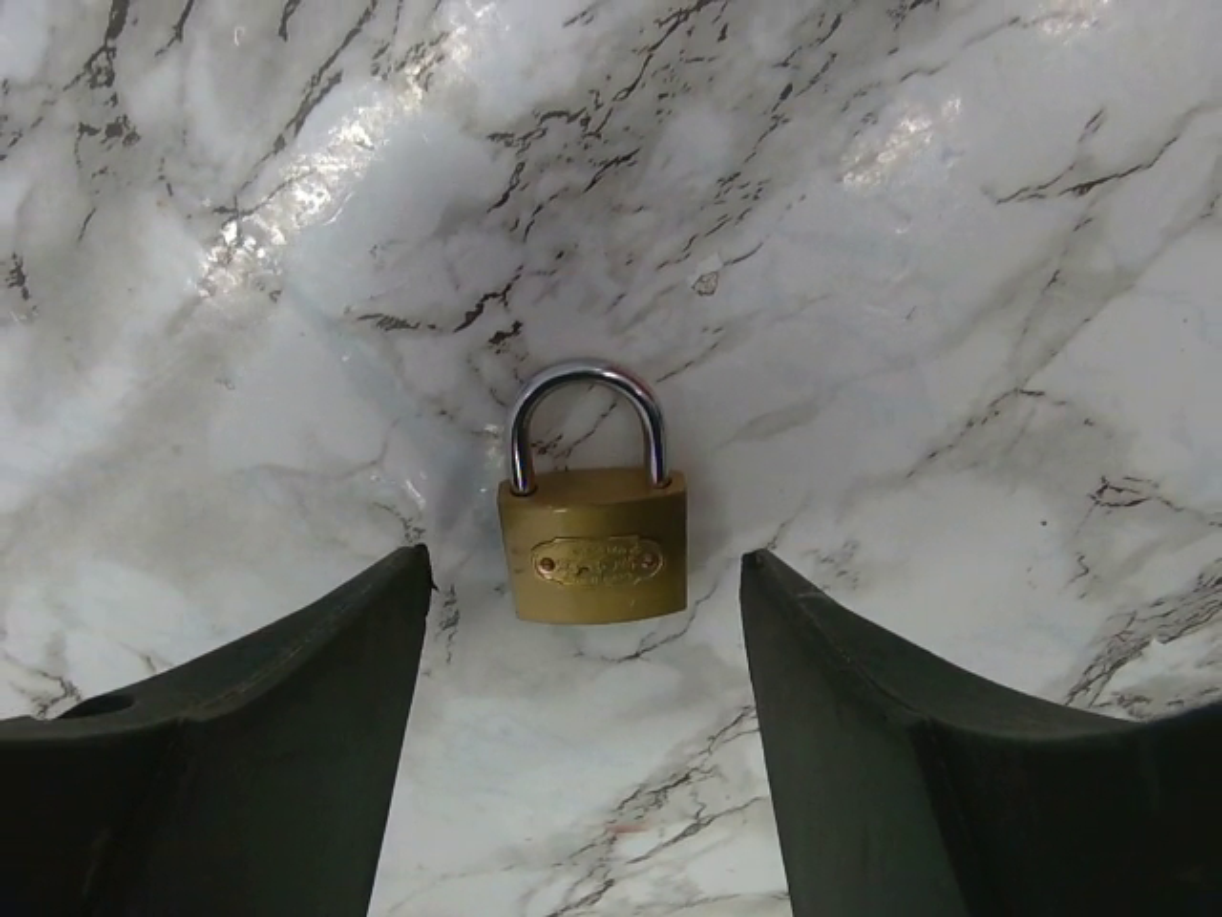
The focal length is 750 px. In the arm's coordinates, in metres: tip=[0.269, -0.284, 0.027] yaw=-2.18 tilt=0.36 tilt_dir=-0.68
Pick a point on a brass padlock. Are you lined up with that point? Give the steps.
Brass padlock: at (596, 535)
Where the gripper would land: (584, 560)
Gap right in the image ≈ 0.002 m
Gap up in the image ≈ 0.005 m
Image right, in the arm's axes = (cos(yaw), sin(yaw)) = (cos(-2.18), sin(-2.18)) = (-0.572, -0.820)
Image up, in the arm's axes = (-sin(yaw), cos(yaw)) = (0.820, -0.572)
Move = gap right * image right + gap up * image up = 0.002 * (-0.572, -0.820) + 0.005 * (0.820, -0.572) = (0.003, -0.004) m
New position = tip + move = (0.269, -0.284) + (0.003, -0.004) = (0.272, -0.288) m
Distance to move = sqrt(0.003^2 + (-0.004)^2) = 0.005 m
Lined up (within 0.02 m)? 0.005 < 0.02, so yes
